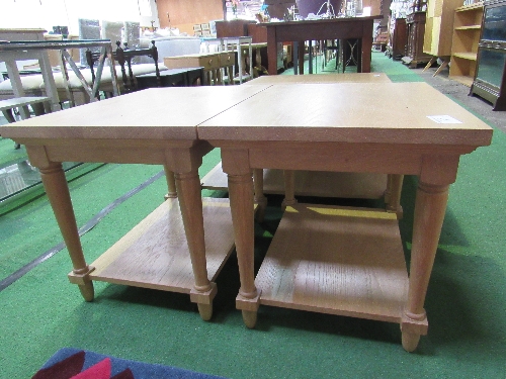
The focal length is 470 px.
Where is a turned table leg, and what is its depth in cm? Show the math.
Pixel: (425, 242)
Edge pixels: (409, 351), (439, 157)
Apparent size = √((439 − 409)² + (351 − 157)²) = 196 px
Real size ≈ 39.7 cm
Depth = focal length × real size ÷ apparent size = 470 × 39.7 ÷ 196 = 95.2 cm
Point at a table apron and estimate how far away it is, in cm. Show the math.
Pixel: (120, 153)
Edge pixels: (29, 153), (212, 149)
Apparent size = √((212 − 29)² + (153 − 149)²) = 183 px
Real size ≈ 40.6 cm
Depth = focal length × real size ÷ apparent size = 470 × 40.6 ÷ 183 = 104.3 cm
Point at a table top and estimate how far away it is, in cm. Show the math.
Pixel: (350, 115)
Edge pixels: (202, 123), (490, 127)
Apparent size = √((490 − 202)² + (127 − 123)²) = 288 px
Real size ≈ 58.1 cm
Depth = focal length × real size ÷ apparent size = 470 × 58.1 ÷ 288 = 94.8 cm
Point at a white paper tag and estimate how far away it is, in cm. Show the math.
Pixel: (443, 119)
Edge pixels: (427, 117), (461, 122)
Apparent size = √((461 − 427)² + (122 − 117)²) = 34 px
Real size ≈ 6.6 cm
Depth = focal length × real size ÷ apparent size = 470 × 6.6 ÷ 34 = 91.2 cm
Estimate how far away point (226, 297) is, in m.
1.309
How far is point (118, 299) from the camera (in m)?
1.331
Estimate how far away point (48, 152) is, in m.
1.114
